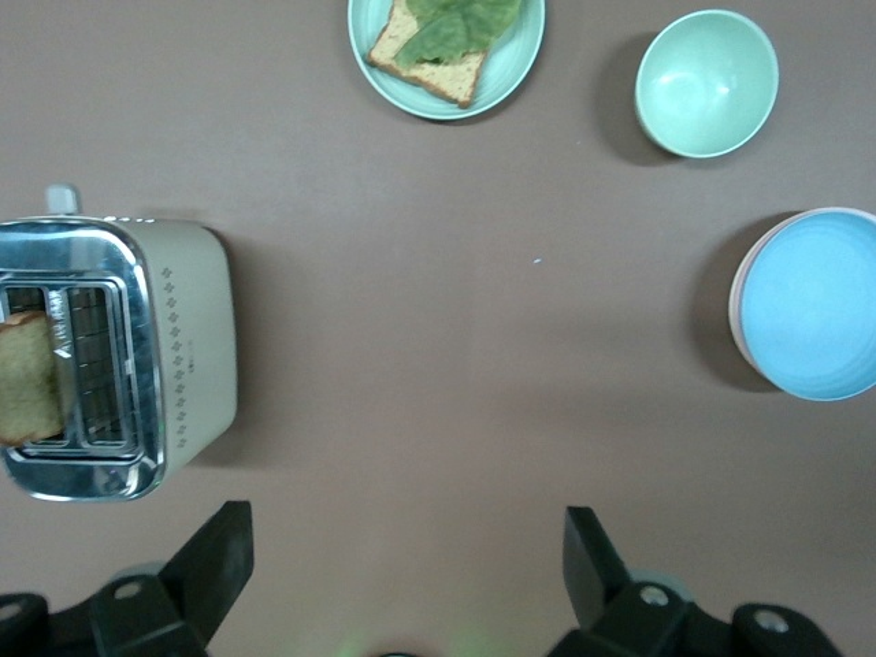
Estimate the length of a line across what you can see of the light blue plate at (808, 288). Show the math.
Actual span ~ 20.0 cm
Edges: (806, 212), (806, 397)
Apparent span = 397 - 212 = 185 px
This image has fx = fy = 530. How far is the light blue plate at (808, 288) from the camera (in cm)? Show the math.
Depth = focal length * actual span / apparent span = 530 * 20.0 / 185 = 57.3 cm
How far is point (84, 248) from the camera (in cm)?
43.0
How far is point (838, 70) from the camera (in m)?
0.55
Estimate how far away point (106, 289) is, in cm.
43.8
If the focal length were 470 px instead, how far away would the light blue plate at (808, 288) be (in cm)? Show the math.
Depth = focal length * actual span / apparent span = 470 * 20.0 / 185 = 50.8 cm
